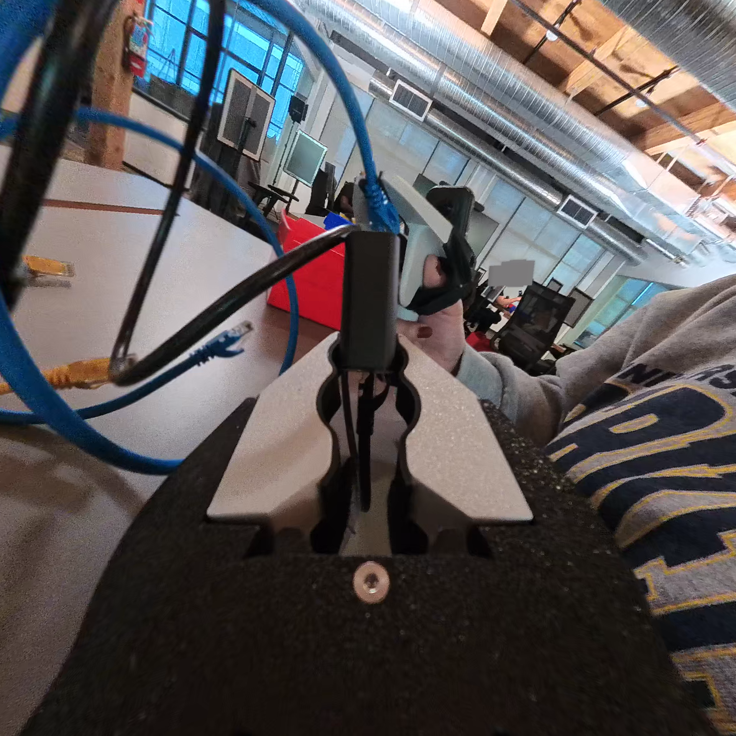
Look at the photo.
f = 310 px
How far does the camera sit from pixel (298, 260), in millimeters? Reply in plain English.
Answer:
Around 95 millimetres.
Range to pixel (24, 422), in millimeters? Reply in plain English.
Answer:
Roughly 147 millimetres.
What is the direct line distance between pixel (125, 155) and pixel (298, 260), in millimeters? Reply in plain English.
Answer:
That's roughly 5038 millimetres.
